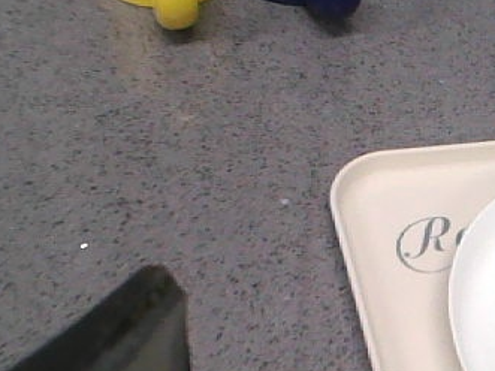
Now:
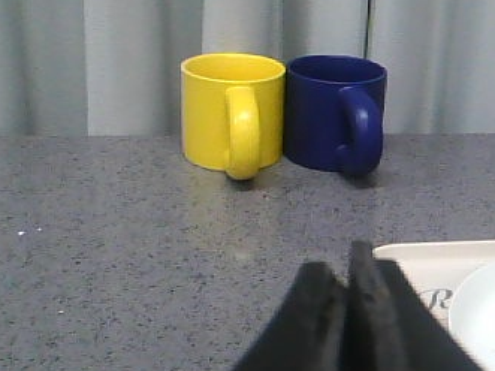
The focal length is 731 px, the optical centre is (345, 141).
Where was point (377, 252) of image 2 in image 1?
[355, 157]
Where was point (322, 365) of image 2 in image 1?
on the gripper
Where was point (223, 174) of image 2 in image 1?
[151, 15]
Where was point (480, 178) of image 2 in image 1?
[487, 12]
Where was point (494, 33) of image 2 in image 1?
out of view
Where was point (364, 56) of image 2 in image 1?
out of view
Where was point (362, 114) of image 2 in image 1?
out of view
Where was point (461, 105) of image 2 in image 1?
out of view
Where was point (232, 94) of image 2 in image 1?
out of view
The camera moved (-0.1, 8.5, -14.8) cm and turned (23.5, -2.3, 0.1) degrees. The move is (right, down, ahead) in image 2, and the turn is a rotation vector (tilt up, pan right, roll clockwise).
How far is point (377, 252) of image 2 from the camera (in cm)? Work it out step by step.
Same point in image 1: (355, 157)
Lens distortion: small
Without the rotation = (355, 157) rotated by (-23.5, 2.3, -0.1) degrees = (388, 478)
Parallax in y = 478 - 252 = 226 px
Pixels from centre = 478 - 141 = 337 px
Depth = (focal length * move down - pixels from centre * move ahead) / parallax = (731 * 8.5 - 337 * (-14.8)) / 226 = (6213.5 - (-4987.6)) / 226 = 11201.1 / 226 = 49.6 cm
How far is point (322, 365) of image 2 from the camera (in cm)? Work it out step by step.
Same point in image 1: it moves with the camera, so can't triangulate
Estimated depth ≈ 8.5 cm
